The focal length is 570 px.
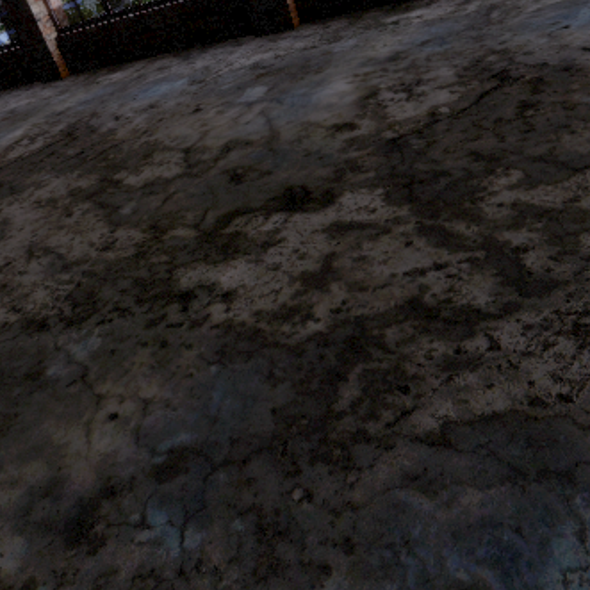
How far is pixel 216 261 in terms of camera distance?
3202 mm

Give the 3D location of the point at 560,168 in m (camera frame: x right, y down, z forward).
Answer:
(1.31, -0.67, 3.09)

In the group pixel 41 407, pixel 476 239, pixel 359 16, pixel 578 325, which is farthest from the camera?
pixel 359 16

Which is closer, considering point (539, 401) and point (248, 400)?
point (539, 401)

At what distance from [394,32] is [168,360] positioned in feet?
14.9

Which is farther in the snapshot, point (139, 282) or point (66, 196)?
point (66, 196)

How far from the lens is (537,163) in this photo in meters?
3.18

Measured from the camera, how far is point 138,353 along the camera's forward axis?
274cm

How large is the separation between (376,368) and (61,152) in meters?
4.62

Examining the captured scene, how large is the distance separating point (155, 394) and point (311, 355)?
26.9 inches

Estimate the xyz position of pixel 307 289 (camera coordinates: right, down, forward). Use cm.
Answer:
(4, -5, 281)

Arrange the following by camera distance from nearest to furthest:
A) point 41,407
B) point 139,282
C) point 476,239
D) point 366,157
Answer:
point 41,407
point 476,239
point 139,282
point 366,157

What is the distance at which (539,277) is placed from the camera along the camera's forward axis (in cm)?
253

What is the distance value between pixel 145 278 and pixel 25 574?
1.61 metres

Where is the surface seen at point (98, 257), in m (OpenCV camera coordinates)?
(-1.28, -0.24, 3.58)

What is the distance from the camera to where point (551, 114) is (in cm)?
354

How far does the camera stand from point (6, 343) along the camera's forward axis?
10.1 feet

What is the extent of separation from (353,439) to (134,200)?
8.88ft

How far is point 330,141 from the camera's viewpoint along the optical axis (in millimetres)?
4044

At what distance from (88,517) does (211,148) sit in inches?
124

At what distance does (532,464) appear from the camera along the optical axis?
1.95 m

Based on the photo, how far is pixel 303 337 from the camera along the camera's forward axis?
101 inches

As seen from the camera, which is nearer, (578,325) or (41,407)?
(578,325)
